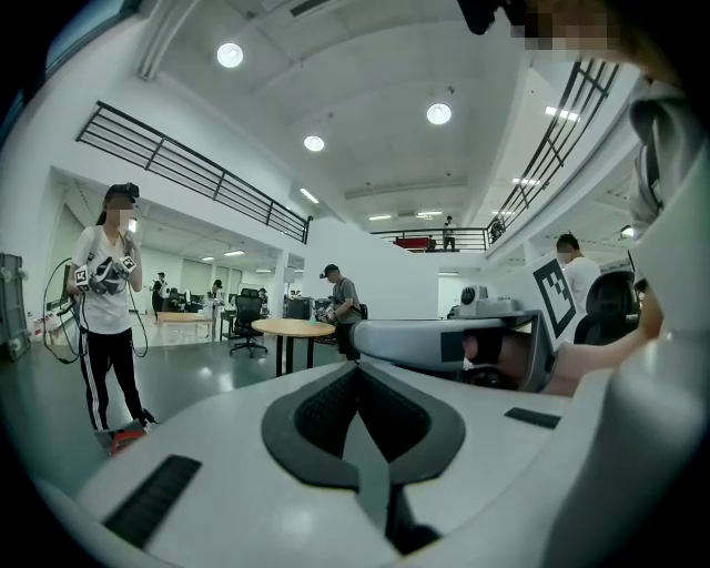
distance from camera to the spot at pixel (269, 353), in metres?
2.774 m

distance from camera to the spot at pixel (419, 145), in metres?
4.219 m

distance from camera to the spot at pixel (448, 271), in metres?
5.707 m

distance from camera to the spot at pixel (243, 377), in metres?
1.723 m

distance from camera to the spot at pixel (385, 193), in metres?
6.696 m

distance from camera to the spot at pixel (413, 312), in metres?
4.011 m

